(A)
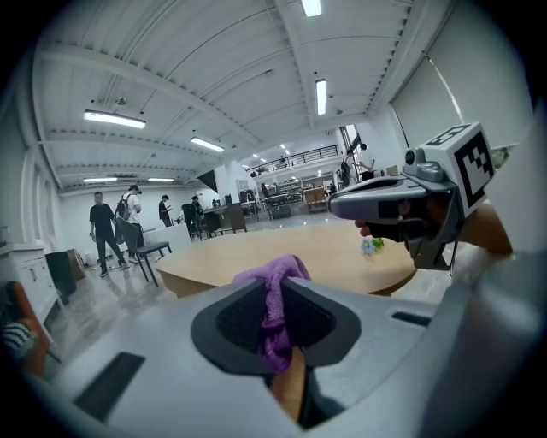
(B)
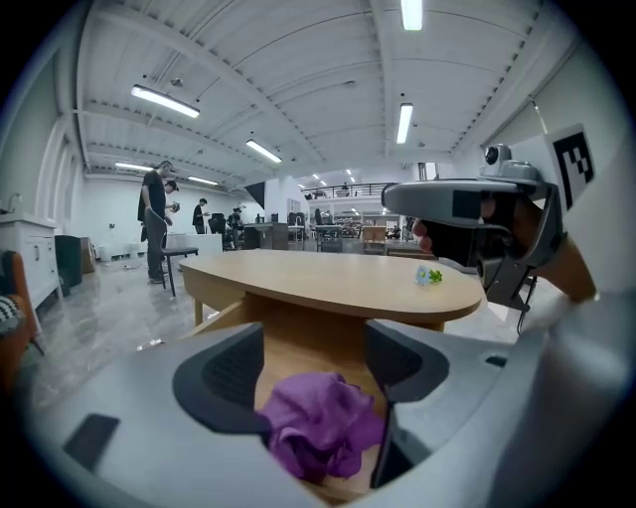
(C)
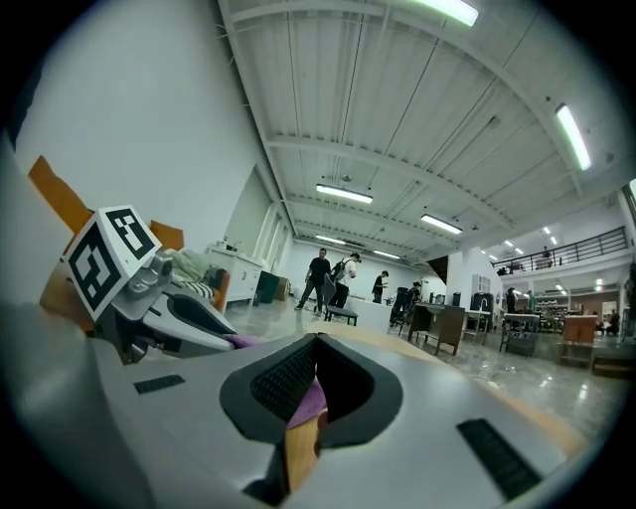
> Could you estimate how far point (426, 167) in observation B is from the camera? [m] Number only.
4.6
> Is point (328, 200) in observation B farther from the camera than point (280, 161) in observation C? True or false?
True
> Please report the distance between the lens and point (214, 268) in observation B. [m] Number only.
0.4
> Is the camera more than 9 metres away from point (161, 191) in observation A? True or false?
False
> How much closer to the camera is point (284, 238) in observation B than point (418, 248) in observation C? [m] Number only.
1.7
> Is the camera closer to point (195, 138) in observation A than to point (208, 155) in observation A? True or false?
True
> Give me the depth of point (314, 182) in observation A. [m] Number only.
5.0
